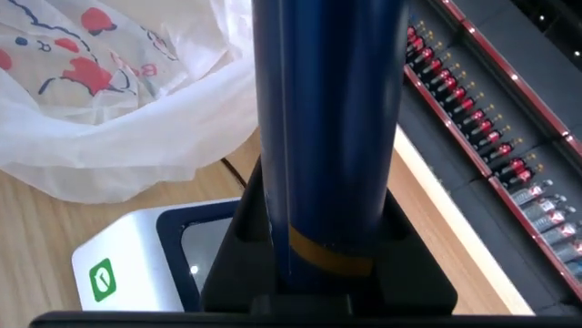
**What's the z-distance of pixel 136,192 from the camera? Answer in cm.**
21 cm

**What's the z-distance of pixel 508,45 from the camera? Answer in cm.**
175 cm

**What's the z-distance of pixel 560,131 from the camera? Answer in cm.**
158 cm

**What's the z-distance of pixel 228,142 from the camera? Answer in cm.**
25 cm

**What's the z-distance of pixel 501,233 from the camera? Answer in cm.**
180 cm

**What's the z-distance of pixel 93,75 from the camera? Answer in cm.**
24 cm

